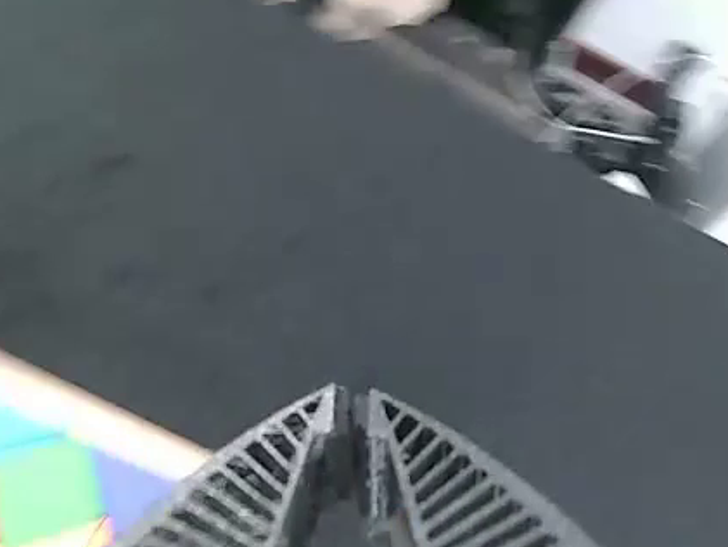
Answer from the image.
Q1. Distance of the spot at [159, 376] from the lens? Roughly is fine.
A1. 34cm

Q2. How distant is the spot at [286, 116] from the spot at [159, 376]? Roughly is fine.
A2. 17cm

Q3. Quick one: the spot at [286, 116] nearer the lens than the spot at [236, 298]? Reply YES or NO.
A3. NO

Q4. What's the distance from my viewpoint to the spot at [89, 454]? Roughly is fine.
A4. 31cm

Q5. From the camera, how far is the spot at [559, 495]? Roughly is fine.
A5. 36cm

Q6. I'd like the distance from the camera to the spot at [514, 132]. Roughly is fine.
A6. 49cm

